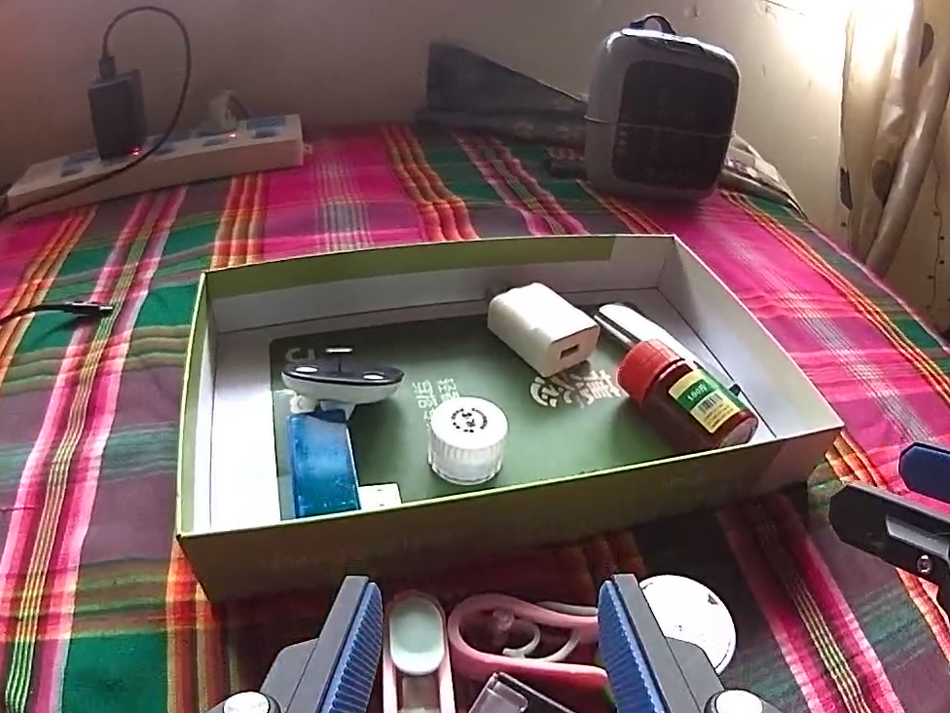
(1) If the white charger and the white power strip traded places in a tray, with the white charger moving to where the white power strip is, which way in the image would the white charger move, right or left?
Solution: Left.
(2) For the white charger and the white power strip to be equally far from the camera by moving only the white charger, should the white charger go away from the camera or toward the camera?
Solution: Away from the camera.
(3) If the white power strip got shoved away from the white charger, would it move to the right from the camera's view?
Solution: No.
